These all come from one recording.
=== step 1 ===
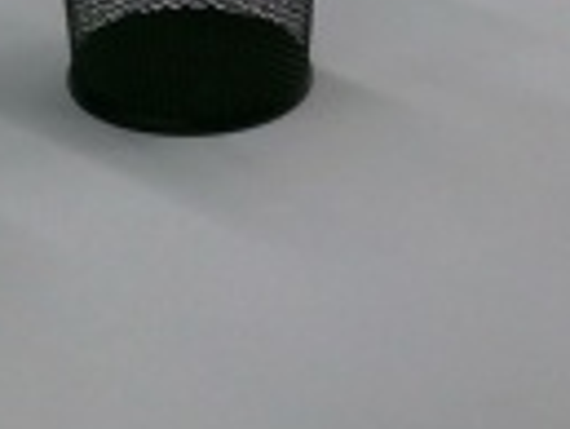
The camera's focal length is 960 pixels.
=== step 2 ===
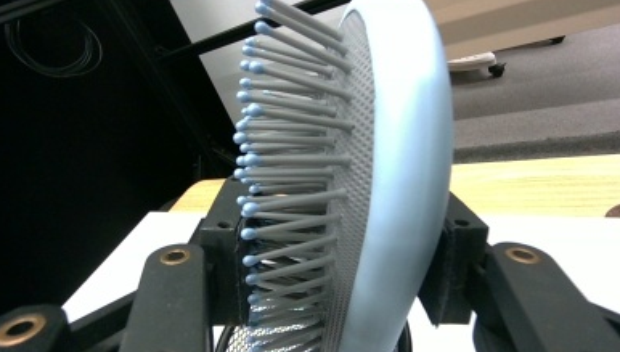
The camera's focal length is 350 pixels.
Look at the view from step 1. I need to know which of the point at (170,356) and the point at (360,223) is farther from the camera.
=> the point at (360,223)
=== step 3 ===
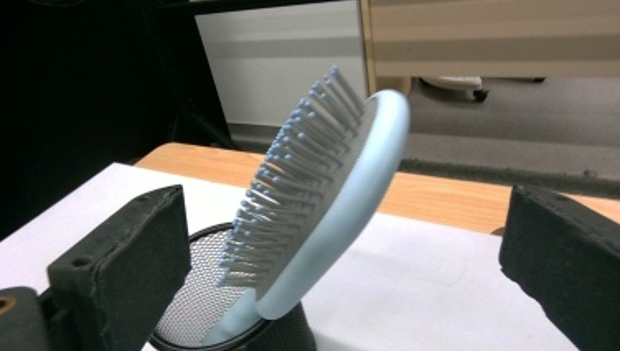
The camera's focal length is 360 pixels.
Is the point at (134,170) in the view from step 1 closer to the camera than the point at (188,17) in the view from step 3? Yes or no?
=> yes
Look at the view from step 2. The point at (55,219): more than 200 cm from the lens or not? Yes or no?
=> no
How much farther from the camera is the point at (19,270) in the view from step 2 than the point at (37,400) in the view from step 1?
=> 87.0 cm
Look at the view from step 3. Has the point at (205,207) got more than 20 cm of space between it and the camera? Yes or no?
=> yes
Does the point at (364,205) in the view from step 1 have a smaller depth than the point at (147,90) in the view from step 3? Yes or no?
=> yes
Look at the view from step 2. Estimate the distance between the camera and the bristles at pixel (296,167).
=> 8.6 cm
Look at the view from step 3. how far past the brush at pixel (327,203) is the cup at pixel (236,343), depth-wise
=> 5.6 cm
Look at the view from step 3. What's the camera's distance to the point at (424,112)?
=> 173.9 cm
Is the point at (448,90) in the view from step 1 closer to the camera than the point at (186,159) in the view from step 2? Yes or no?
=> yes
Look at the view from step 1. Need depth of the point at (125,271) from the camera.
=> 24.7 cm
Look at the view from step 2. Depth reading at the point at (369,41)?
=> 7.3 cm
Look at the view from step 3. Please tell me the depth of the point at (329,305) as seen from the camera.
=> 28.6 cm
